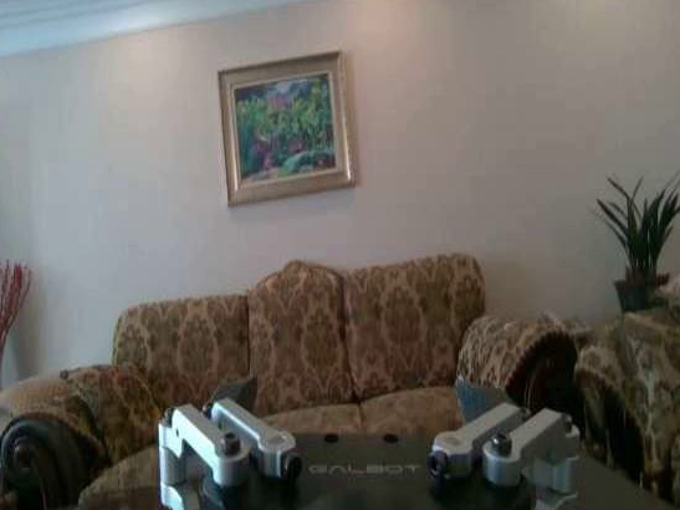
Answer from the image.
Prompt: Of the two, point [302, 14] and point [178, 384], which is closest to the camera?
Response: point [178, 384]

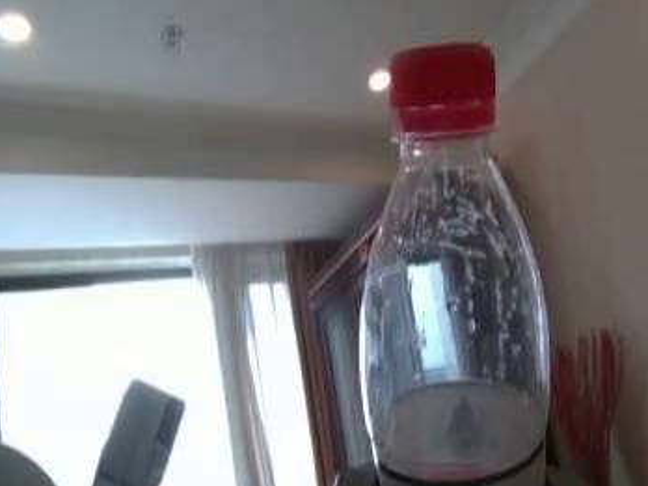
Prompt: Of the two, point [30, 30] and point [287, 440], which is closest to the camera?
Response: point [30, 30]

